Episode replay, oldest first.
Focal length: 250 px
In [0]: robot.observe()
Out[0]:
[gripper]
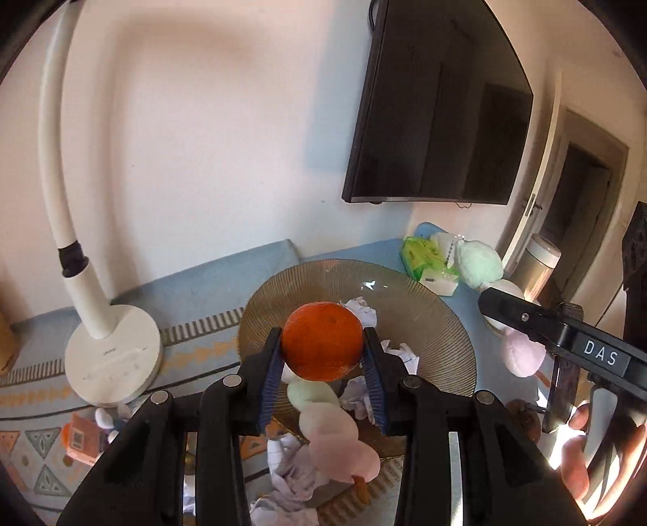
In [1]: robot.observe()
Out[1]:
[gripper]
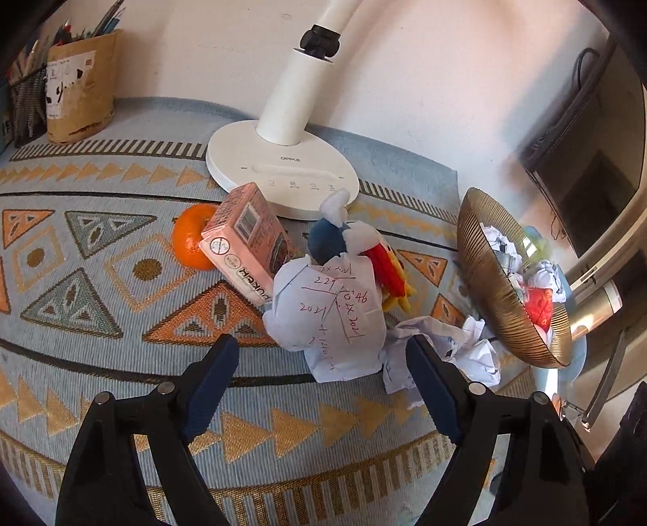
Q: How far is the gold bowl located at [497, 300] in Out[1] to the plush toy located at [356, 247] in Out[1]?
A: roughly 0.154 m
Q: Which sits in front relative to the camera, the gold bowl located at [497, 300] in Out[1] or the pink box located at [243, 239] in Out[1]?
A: the pink box
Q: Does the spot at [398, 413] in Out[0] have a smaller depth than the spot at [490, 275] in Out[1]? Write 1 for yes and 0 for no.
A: 1
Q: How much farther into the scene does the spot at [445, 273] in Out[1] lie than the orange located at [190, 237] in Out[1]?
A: roughly 0.137 m
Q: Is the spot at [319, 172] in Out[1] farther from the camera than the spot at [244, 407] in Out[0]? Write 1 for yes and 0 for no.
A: 1
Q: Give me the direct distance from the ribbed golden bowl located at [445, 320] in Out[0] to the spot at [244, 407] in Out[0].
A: roughly 0.299 m
